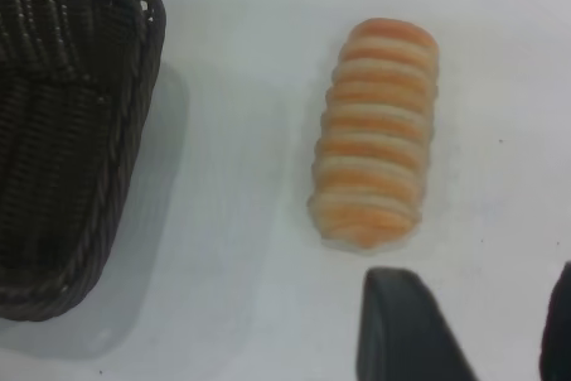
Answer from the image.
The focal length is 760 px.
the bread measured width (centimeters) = 6.2
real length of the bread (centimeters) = 14.4
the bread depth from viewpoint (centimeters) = 43.6
